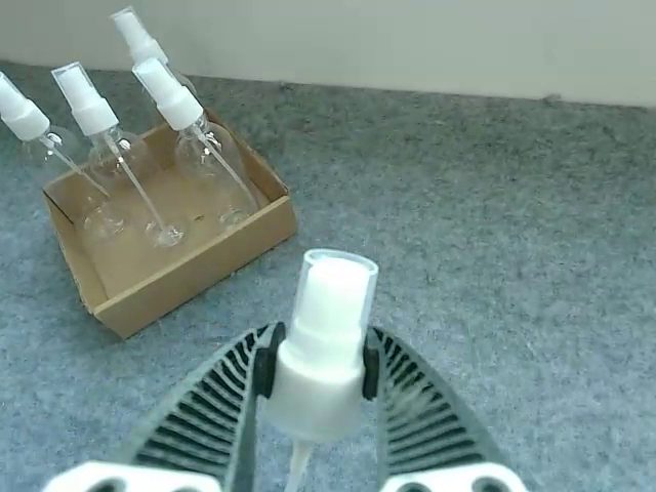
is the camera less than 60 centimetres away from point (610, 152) yes
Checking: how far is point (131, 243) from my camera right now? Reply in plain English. 37.6 centimetres from the camera.
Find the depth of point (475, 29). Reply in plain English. Close to 38.2 centimetres.
